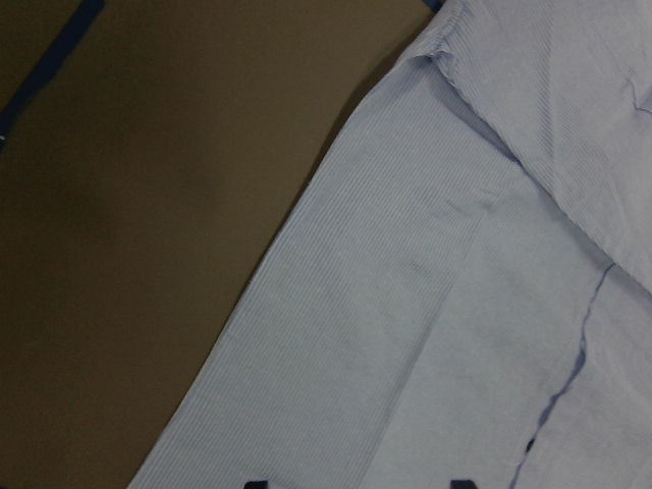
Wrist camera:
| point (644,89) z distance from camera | 40.1 centimetres |
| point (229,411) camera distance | 28.6 centimetres |
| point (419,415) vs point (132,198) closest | point (132,198) |
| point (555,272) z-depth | 38.3 centimetres |
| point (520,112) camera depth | 35.0 centimetres |
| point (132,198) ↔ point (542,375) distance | 33.2 centimetres |
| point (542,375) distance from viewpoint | 38.1 centimetres |
